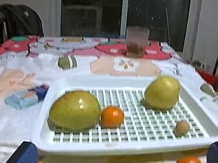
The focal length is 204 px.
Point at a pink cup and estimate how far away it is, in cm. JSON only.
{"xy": [137, 42], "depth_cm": 73.3}
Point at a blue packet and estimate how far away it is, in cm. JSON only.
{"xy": [27, 96], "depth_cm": 40.1}
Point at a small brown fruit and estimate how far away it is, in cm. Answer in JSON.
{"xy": [182, 128], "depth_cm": 33.1}
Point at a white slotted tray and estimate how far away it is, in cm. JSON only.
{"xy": [45, 108], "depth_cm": 34.2}
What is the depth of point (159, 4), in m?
2.09
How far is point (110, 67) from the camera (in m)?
0.62
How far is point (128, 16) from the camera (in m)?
2.14
